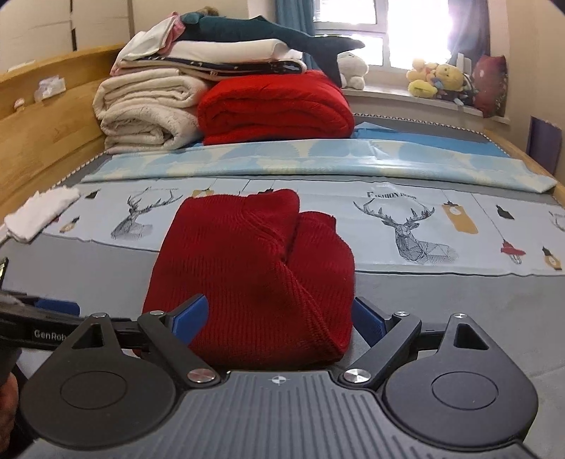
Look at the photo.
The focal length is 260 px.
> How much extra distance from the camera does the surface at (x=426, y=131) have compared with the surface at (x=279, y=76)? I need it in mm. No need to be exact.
approximately 195 mm
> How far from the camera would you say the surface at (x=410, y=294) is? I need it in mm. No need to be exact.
approximately 338 mm
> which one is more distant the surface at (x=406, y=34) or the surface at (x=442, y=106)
the surface at (x=406, y=34)
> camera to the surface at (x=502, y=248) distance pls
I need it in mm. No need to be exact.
approximately 387 mm
